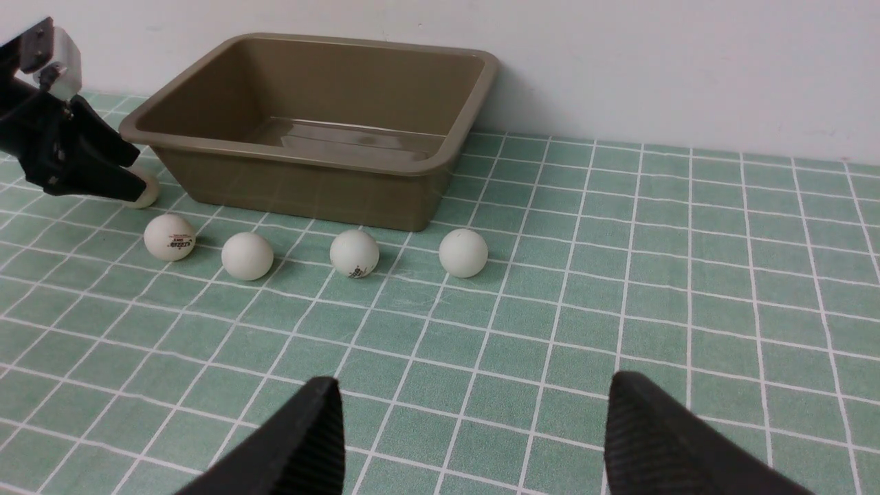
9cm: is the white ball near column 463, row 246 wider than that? nope
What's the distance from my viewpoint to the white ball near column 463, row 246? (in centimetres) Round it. about 50cm
